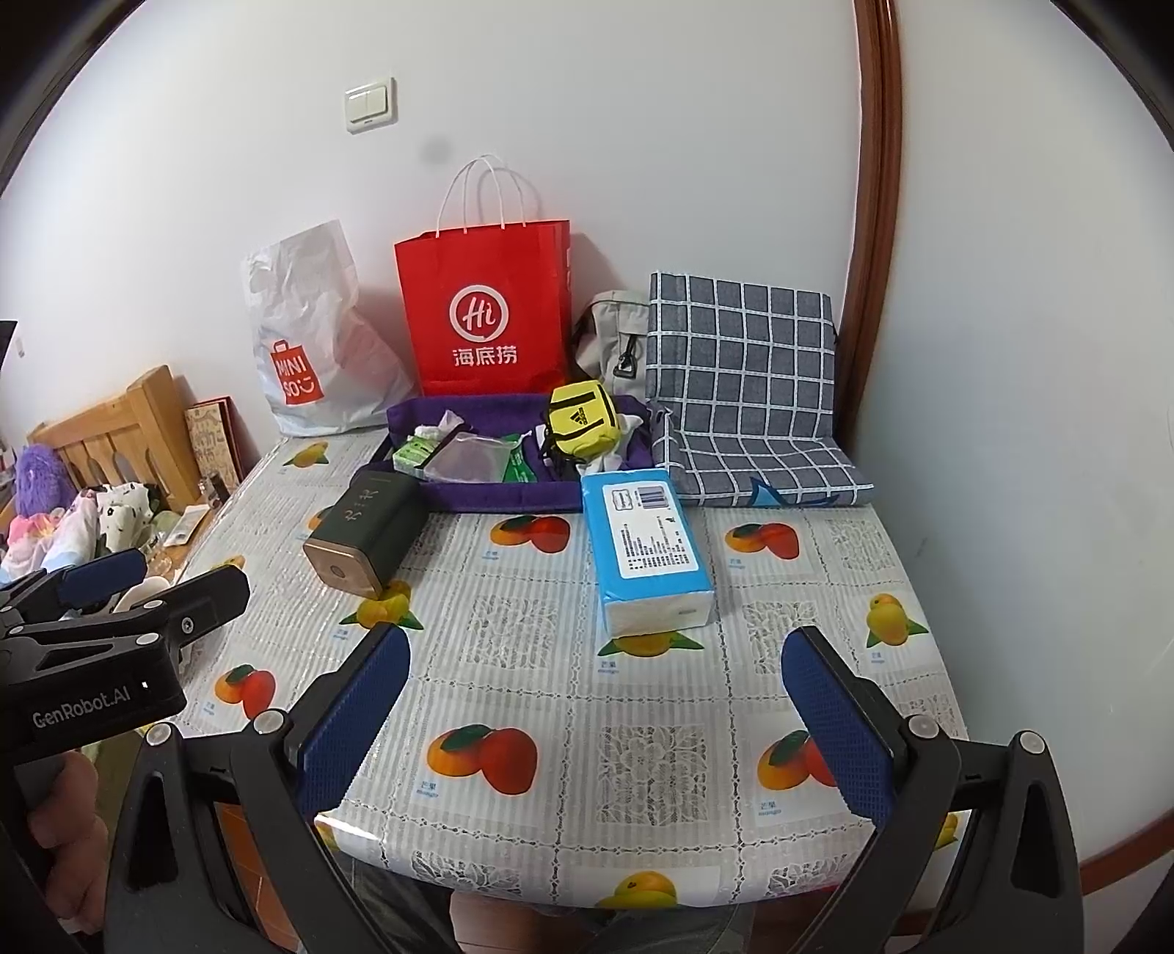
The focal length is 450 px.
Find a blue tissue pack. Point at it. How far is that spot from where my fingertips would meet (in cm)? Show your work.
Where the fingertips would meet: at (600, 623), depth ≈ 12.9 cm
Blue tissue pack: at (650, 568), depth ≈ 35.8 cm
Ahead = object depth − fingertip depth = 35.8 − 12.9 = 22.9 cm
Right of the fingertips ≈ 4.2 cm
Down from the fingertips ≈ 1.9 cm
Straight-line distance = √(ahead² + right² + down²) = √(22.9² + 4.2² + 1.9²) = 23.4 cm
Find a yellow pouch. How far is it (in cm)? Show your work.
Location: (580, 412)
Edge pixels: (546, 421), (618, 421)
Apparent size = 618 − 546 = 72 px
Actual size ≈ 8.6 cm
Distance from the camera = focal length × actual size ÷ apparent size = 450 × 8.6 ÷ 72 = 53.8 cm
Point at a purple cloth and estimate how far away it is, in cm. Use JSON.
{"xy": [491, 415], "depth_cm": 63.3}
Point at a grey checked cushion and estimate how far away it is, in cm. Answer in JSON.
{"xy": [739, 359], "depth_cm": 55.3}
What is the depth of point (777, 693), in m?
0.32
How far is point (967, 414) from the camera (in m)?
0.43
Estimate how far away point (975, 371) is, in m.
0.41
